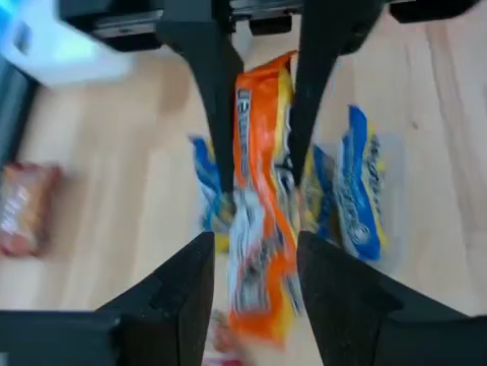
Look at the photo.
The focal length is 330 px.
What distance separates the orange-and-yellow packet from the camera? 144 mm.
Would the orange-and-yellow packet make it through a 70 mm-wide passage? Yes.
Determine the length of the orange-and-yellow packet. 121 mm.
